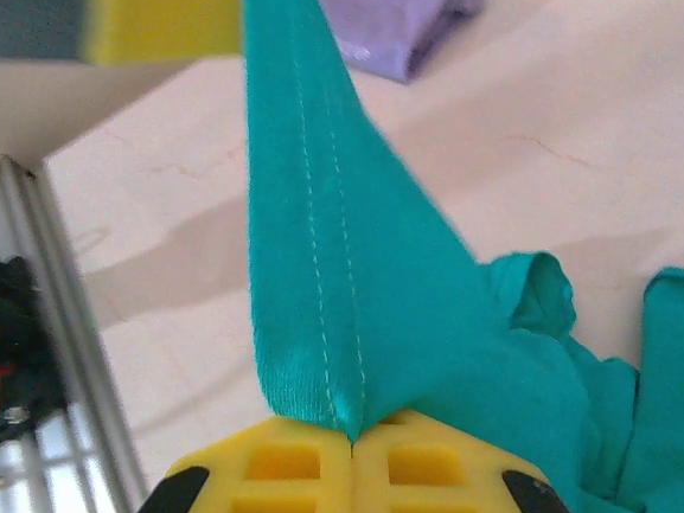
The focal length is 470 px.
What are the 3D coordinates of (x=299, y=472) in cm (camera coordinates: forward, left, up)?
(7.4, 0.7, -3.4)

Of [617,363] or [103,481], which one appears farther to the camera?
[103,481]

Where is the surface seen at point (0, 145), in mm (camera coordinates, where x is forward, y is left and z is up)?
(614, 452, 147)

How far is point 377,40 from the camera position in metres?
0.479

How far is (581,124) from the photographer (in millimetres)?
395

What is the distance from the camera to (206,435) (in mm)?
342

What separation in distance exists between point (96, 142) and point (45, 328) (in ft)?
0.836

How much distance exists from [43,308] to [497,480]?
1.641 feet

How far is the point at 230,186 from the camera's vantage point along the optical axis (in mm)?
473

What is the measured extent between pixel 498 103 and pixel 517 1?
161 mm

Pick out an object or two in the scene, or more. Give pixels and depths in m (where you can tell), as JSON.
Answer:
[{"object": "hem band", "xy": [317, 263]}, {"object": "inside-out t-shirt", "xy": [317, 238], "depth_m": 0.081}]

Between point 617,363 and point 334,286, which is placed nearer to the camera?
point 334,286

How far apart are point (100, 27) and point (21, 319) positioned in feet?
1.378

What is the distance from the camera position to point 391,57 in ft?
1.537

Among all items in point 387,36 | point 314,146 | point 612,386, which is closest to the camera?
point 314,146

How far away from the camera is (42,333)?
0.432m

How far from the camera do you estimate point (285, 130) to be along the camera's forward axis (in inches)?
3.37

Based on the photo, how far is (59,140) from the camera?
65.4cm
